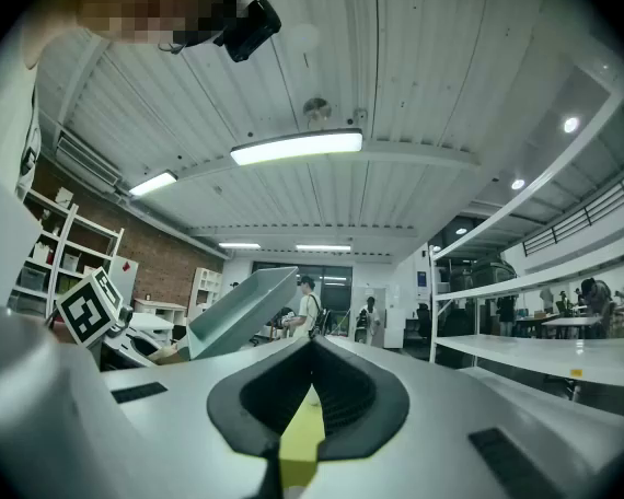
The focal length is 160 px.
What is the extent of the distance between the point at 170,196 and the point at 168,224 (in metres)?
1.044

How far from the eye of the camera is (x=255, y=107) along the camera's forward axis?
1.222 meters

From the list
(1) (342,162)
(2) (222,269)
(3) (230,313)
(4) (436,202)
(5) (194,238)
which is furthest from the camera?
(2) (222,269)

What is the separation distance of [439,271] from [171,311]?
7619mm

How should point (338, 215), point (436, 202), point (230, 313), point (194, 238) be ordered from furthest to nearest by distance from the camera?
point (194, 238) → point (338, 215) → point (436, 202) → point (230, 313)

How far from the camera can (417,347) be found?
3447mm

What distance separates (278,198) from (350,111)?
1721mm

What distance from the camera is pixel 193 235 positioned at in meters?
3.981

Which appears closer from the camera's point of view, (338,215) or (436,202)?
(436,202)

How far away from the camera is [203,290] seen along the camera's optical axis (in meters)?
4.457

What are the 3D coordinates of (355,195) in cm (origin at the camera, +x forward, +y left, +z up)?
(236.9, -64.3, 81.1)

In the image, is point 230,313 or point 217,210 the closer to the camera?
point 230,313

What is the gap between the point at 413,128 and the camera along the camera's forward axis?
4.088ft

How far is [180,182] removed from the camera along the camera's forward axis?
1.899 meters

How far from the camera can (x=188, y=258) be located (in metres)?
4.131

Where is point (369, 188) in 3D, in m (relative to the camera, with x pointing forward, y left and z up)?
(2.187, -0.804, 0.856)

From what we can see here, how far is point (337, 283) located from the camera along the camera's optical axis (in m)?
5.109

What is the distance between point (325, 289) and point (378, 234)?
2.662 metres

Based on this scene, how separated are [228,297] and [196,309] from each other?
513.6 centimetres

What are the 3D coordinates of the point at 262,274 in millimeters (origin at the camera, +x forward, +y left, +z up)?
(361, 113, -55)

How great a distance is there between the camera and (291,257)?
5316 mm

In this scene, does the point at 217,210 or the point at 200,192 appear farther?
the point at 217,210

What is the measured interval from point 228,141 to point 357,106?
140.4 cm
